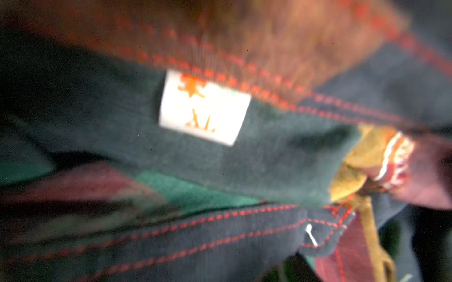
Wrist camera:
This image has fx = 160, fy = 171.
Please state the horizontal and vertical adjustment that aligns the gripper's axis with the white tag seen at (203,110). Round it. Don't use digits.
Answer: left by one centimetre / up by seven centimetres
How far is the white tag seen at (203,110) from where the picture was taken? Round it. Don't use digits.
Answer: six centimetres
